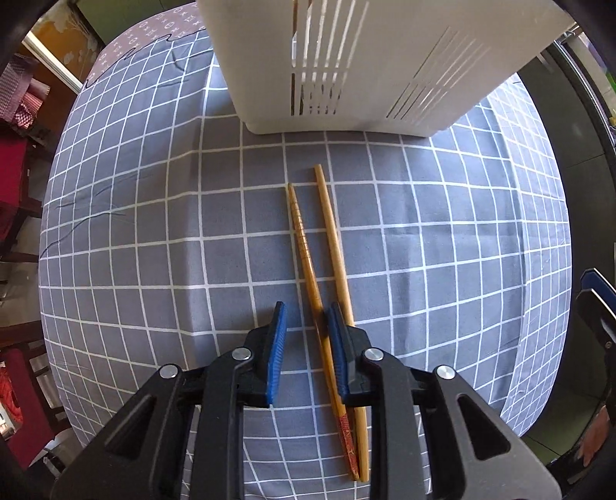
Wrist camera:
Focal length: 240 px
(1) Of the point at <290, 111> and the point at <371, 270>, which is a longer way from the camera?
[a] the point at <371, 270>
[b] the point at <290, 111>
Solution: a
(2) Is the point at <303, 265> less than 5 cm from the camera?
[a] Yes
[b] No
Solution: b
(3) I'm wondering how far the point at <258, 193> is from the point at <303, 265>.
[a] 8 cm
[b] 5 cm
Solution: b
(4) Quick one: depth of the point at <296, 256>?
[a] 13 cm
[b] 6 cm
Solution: a
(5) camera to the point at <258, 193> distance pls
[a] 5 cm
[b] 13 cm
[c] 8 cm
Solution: b
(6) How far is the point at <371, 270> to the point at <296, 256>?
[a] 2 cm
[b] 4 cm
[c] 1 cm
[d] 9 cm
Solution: b
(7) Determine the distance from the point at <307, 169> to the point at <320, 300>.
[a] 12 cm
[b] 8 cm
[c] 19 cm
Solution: b
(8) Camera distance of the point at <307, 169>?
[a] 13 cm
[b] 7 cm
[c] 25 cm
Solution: a
